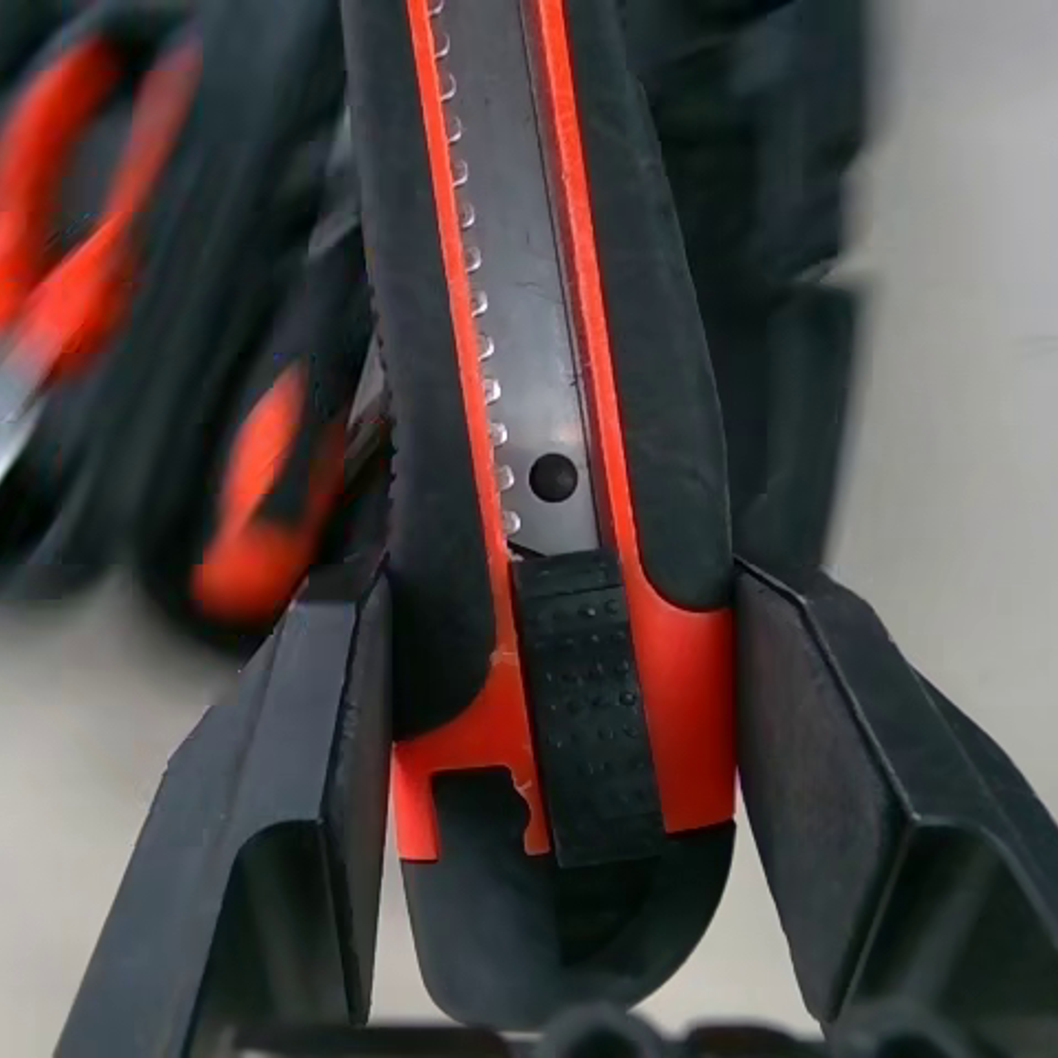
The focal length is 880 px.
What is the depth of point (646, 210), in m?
0.104
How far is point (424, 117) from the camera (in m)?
0.106
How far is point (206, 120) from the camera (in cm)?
20.9
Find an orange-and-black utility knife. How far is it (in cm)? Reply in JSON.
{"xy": [560, 571], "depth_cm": 9.5}
